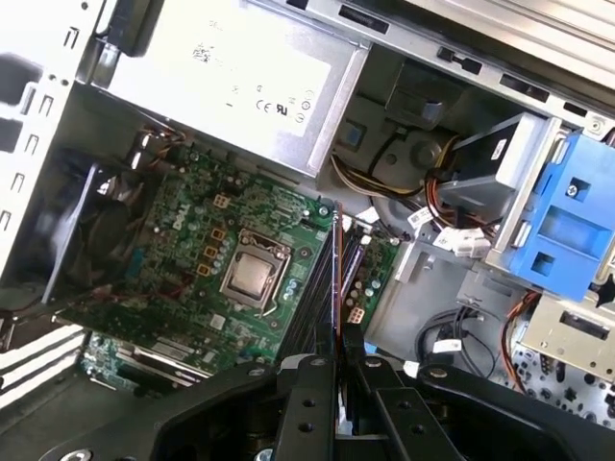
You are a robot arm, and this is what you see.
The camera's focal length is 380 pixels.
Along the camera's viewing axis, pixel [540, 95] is 20.1 centimeters out.
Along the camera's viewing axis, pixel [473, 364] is 34.3 centimeters out.
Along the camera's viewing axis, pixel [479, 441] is 9.6 centimeters out.
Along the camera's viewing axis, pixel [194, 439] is 9.0 centimeters out.
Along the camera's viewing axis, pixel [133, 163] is 30.4 centimeters out.
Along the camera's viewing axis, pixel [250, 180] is 35.8 centimeters out.
